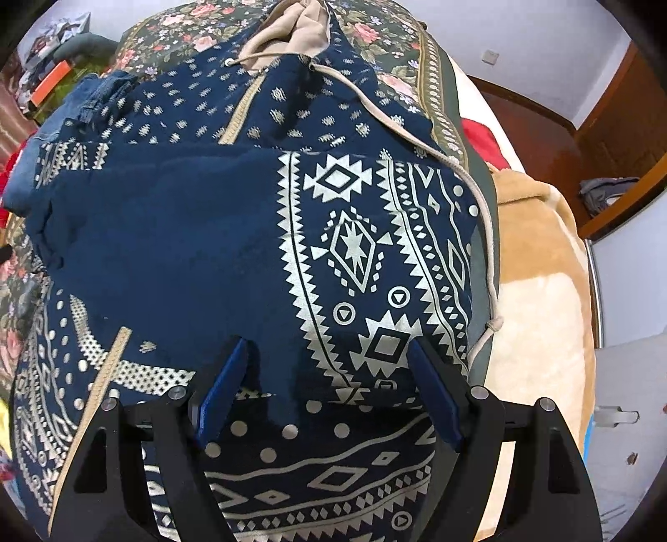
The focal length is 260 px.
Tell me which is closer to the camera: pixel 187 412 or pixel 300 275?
pixel 187 412

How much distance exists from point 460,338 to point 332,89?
215 mm

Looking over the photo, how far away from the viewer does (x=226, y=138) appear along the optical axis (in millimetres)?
166

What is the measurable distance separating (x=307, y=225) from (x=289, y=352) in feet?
0.222

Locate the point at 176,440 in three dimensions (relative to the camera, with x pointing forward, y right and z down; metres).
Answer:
(0.050, -0.040, 0.045)

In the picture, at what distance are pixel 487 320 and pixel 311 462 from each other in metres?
0.128

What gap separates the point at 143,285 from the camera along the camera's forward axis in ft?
0.422

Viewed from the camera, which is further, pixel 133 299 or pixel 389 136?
pixel 389 136

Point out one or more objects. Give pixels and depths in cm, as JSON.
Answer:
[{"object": "large navy hoodie", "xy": [359, 250], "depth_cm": 13.5}, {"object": "tan blanket", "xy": [542, 267], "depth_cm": 13.6}]

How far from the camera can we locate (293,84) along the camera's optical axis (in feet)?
0.495

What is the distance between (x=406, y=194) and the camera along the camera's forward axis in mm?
144

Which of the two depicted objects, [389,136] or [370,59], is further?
[370,59]

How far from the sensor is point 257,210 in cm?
14.3

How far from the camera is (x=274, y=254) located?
13.6 centimetres

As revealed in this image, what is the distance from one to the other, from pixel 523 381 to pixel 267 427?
0.507ft

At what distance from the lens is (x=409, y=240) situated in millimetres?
135

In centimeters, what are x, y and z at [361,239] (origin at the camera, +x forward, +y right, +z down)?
(13.6, 1.9, -1.9)

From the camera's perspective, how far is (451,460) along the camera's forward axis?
0.107 meters
